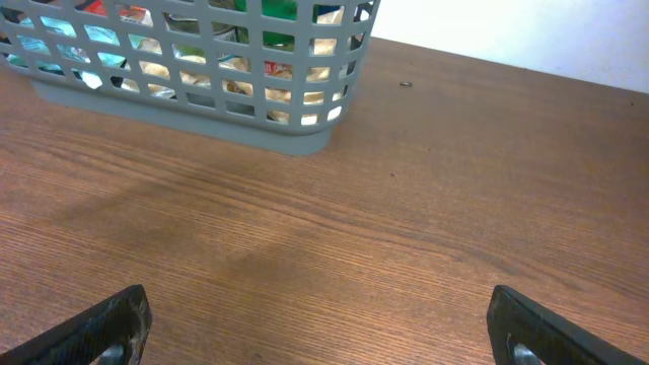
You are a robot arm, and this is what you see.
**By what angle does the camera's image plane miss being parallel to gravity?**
46 deg

